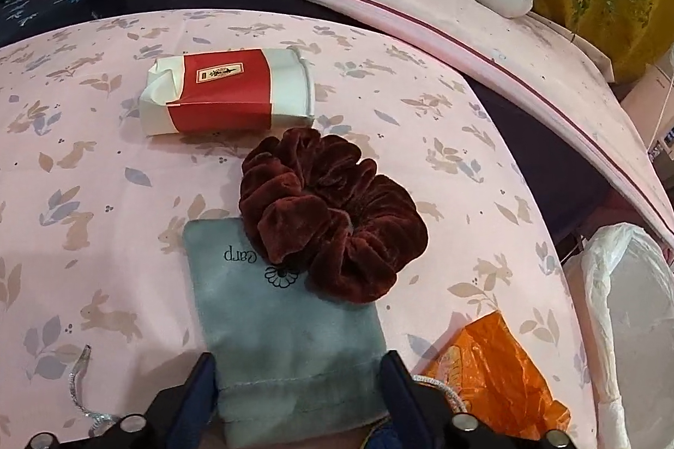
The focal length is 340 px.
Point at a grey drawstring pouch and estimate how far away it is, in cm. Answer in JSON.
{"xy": [297, 357], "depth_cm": 12.1}
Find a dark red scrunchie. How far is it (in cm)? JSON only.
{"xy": [318, 211], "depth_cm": 12.2}
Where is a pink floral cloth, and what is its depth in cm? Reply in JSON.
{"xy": [22, 219], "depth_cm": 13.0}
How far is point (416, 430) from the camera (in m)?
0.08
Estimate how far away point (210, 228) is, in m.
0.14
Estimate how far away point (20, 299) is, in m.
0.11
